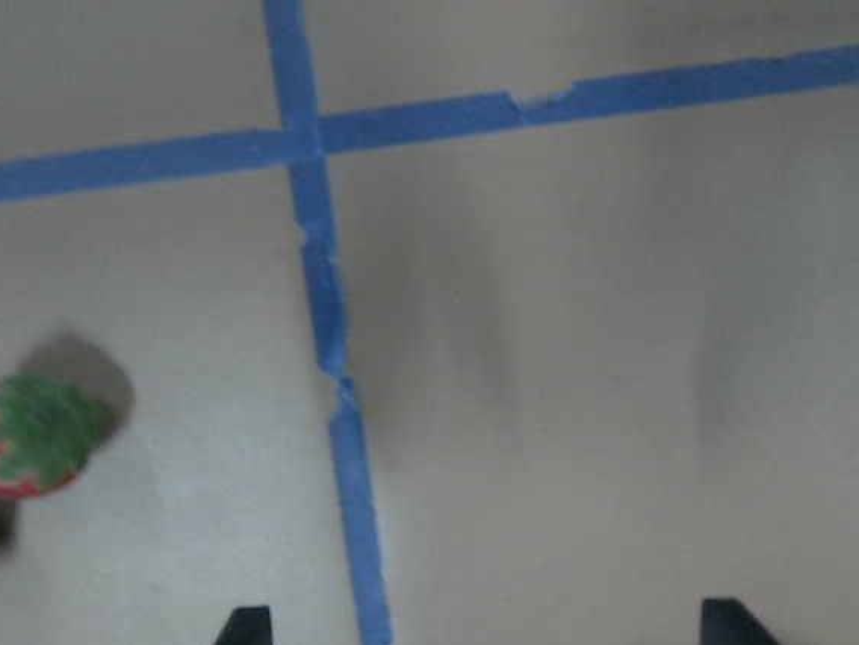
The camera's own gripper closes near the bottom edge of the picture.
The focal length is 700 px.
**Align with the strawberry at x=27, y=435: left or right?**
left

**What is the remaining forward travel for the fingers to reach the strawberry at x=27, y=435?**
0.8 cm

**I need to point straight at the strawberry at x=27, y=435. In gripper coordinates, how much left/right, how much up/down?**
left by 10.7 cm; up by 4.1 cm

